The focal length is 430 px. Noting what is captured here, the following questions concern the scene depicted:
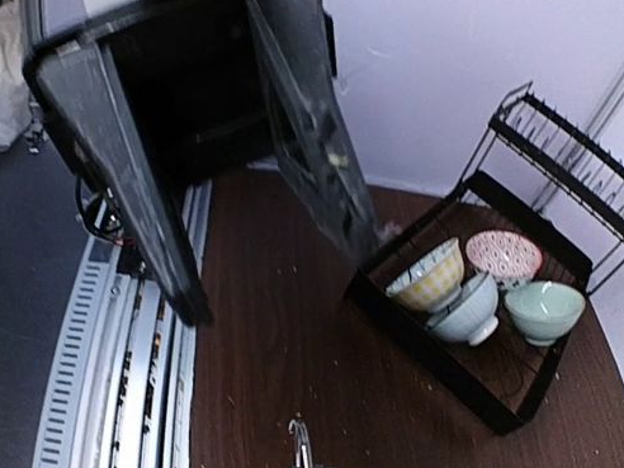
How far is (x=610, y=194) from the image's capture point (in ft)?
2.146

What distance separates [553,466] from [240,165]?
573mm

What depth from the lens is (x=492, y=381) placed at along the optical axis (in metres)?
0.513

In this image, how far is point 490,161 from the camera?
79.6cm

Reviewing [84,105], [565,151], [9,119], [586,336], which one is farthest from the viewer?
[565,151]

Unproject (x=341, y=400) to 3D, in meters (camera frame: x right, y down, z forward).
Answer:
(0.034, 0.188, 0.463)

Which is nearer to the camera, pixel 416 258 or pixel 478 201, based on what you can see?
pixel 416 258

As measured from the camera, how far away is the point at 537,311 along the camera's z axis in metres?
0.549

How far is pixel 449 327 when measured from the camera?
48.3cm

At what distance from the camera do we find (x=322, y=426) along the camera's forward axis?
0.437 meters

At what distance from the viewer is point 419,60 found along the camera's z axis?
2.110ft

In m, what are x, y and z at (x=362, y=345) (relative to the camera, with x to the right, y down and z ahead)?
(0.062, 0.138, 0.519)

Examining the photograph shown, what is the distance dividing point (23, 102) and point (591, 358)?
3.381 feet

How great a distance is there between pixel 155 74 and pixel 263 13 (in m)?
0.039

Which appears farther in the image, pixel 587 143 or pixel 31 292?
pixel 587 143

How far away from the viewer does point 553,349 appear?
1.782 feet

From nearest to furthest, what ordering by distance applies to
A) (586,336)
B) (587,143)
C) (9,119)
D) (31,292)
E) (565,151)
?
(31,292), (9,119), (587,143), (586,336), (565,151)

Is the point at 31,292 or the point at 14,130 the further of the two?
the point at 14,130

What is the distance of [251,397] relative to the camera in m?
0.440

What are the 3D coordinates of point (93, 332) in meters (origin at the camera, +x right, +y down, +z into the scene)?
(-0.247, 0.110, 0.434)

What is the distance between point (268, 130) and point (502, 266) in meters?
0.521

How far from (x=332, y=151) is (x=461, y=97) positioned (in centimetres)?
68.5

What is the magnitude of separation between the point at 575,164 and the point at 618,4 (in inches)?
13.09
